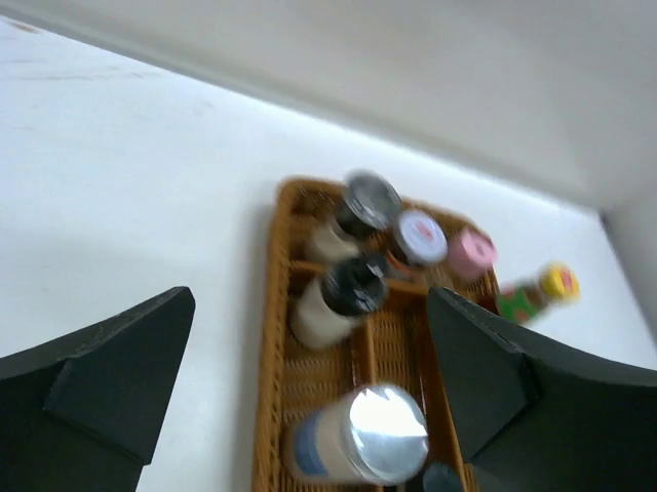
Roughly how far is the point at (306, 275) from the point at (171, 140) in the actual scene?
Approx. 25.8 cm.
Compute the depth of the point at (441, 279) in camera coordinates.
Approx. 47.2 cm.
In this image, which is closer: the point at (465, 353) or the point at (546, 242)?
The point at (465, 353).
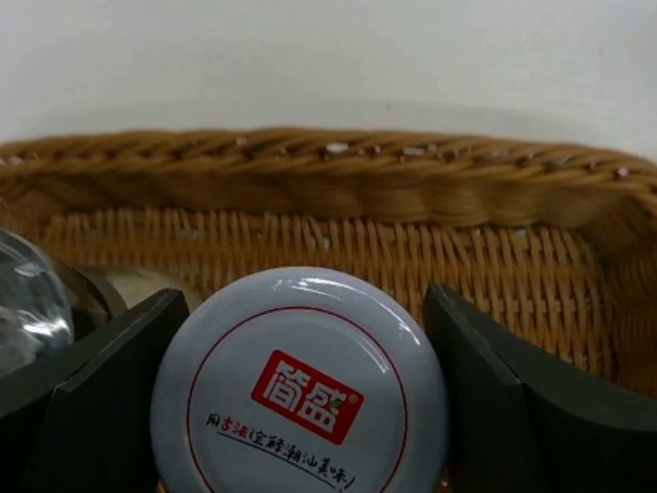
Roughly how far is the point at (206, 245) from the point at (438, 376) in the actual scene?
Approx. 17.2 cm.
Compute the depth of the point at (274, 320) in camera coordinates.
Approx. 12.4 cm.
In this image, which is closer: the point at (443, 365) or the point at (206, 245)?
The point at (443, 365).
